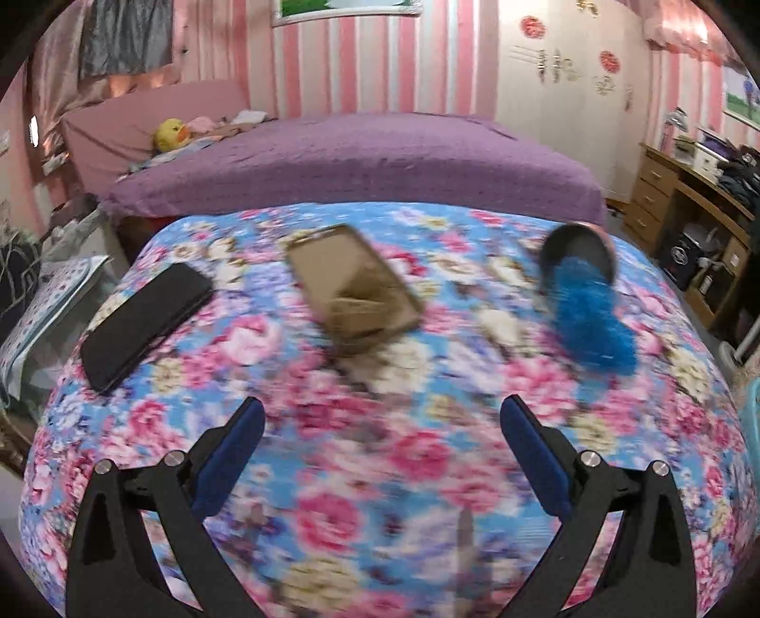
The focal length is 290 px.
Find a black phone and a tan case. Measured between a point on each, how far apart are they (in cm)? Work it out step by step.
Black phone: pixel (147, 323), depth ≈ 19.3 cm
Tan case: pixel (354, 289), depth ≈ 19.7 cm
Offset in the image plane ≈ 18.5 cm
Depth offset = 19.7 − 19.3 = 0.4 cm
Distance = √(offset in the image plane² + depth offset²) = √(18.5² + 0.4²) = 18.5 cm
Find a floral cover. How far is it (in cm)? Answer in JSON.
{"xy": [380, 476], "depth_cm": 13.5}
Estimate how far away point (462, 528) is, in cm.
11.0
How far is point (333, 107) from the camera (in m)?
2.212
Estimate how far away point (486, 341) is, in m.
0.202
